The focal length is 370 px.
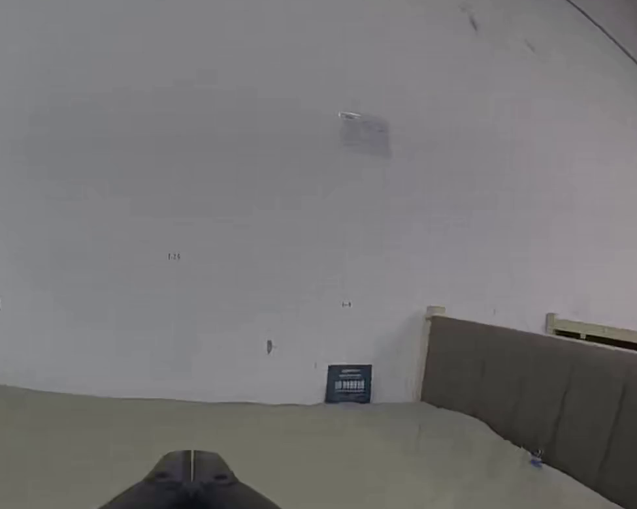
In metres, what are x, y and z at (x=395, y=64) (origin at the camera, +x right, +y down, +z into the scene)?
(0.375, -0.798, 1.484)

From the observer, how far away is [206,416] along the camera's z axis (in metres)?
0.93

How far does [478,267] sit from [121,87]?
5.105 feet

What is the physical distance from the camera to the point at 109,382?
1.02m

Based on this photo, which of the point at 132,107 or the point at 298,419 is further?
the point at 132,107

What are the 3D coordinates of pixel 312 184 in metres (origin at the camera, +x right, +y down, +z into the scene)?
(-0.014, -0.246, 1.311)

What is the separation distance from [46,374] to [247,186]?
0.95 meters

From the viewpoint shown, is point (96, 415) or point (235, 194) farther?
point (235, 194)

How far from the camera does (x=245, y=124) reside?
124.7 cm

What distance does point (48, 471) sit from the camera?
1.530ft

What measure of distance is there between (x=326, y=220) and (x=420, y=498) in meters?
0.93

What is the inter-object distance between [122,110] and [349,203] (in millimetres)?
864

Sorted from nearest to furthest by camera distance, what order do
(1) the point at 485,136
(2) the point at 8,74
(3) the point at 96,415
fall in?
(3) the point at 96,415, (2) the point at 8,74, (1) the point at 485,136

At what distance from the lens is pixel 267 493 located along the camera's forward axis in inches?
22.90

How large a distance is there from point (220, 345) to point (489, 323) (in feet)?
3.75

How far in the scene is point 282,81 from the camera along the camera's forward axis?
4.289 ft

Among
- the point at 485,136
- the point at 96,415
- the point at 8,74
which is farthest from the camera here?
the point at 485,136

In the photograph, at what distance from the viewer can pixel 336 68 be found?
1.39 meters

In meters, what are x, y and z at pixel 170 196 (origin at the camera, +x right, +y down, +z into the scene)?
(-0.474, -0.201, 1.143)

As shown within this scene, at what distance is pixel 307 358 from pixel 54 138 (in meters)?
1.18

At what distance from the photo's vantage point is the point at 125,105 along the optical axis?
1111 millimetres

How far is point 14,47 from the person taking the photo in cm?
97.2

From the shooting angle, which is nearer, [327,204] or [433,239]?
[327,204]
